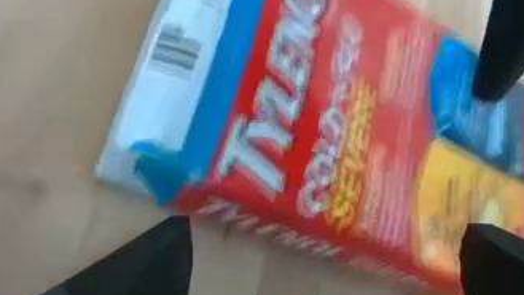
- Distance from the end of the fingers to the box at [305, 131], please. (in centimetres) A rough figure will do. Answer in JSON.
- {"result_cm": 3}
